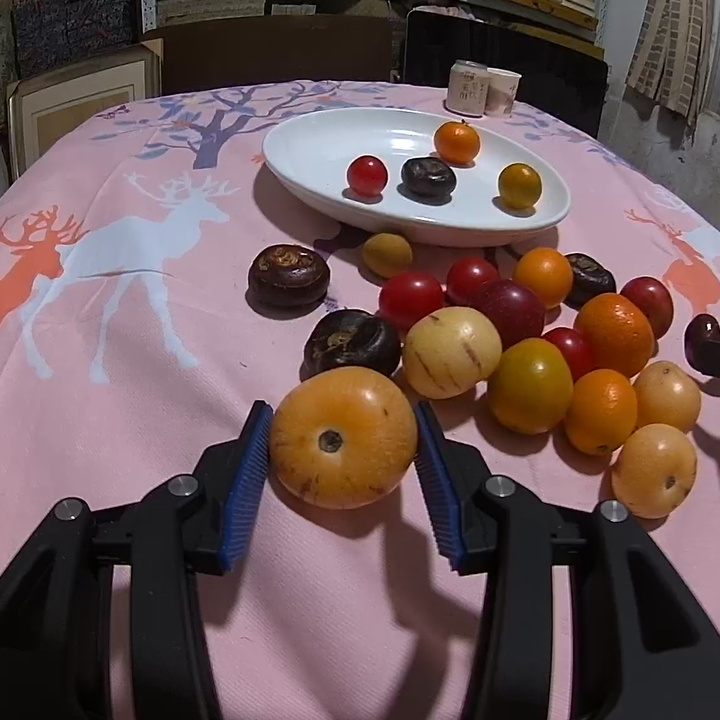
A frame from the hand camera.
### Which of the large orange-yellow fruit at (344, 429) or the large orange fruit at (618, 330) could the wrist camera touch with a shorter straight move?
the large orange-yellow fruit

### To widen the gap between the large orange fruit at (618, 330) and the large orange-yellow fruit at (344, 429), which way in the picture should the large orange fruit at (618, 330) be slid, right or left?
right

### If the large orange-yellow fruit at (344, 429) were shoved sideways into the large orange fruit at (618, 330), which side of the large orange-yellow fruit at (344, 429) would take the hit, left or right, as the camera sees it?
right

